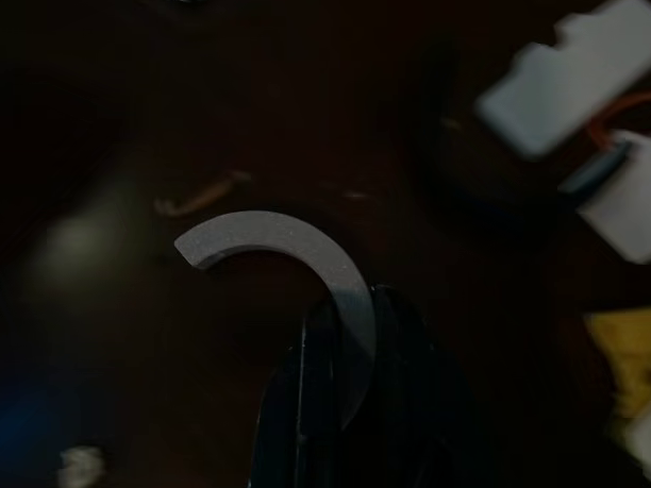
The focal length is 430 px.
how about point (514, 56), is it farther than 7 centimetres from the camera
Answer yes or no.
yes
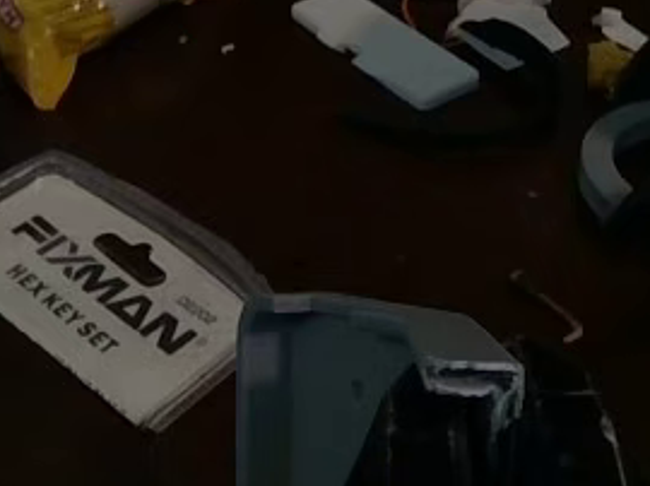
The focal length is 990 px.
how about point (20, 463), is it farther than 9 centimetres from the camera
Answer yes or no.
yes
